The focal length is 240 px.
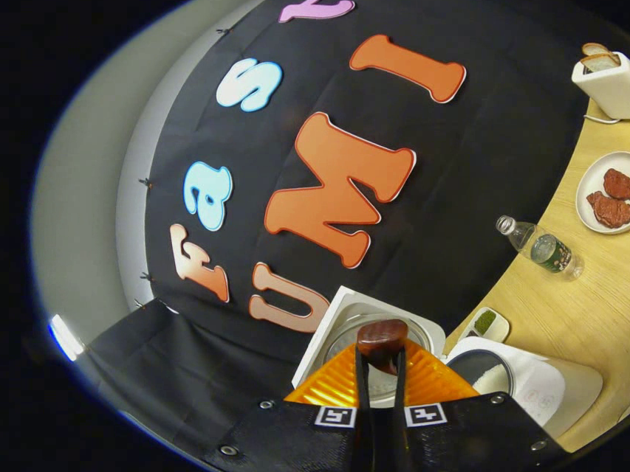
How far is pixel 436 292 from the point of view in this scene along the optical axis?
1.942 feet

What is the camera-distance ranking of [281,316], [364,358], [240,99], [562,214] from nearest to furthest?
[364,358], [562,214], [240,99], [281,316]

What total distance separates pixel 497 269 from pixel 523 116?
499 mm

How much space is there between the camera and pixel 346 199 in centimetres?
57.6

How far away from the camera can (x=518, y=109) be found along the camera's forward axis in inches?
13.57

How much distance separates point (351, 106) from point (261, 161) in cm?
29.1

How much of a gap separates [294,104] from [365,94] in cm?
18.9

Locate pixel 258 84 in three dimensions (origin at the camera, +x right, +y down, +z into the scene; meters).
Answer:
(-0.208, -0.499, 0.556)

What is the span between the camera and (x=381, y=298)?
65.4 centimetres

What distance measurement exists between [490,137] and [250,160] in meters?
0.64

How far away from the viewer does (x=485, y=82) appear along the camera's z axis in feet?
1.16

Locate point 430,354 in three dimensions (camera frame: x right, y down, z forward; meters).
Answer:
(0.057, 0.073, 0.100)

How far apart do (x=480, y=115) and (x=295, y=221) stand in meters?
0.58

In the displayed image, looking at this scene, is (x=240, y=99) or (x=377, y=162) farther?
(x=240, y=99)

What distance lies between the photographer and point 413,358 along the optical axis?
101mm

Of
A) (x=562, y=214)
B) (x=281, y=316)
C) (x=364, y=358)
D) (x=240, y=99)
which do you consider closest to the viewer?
(x=364, y=358)

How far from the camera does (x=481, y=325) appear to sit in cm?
46.8

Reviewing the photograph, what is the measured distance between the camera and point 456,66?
1.198 ft

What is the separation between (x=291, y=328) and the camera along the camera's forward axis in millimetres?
870

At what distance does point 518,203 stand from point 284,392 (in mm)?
1105

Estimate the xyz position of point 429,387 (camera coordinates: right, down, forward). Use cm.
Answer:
(4.4, 7.6, 7.3)

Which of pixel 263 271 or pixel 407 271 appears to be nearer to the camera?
pixel 407 271
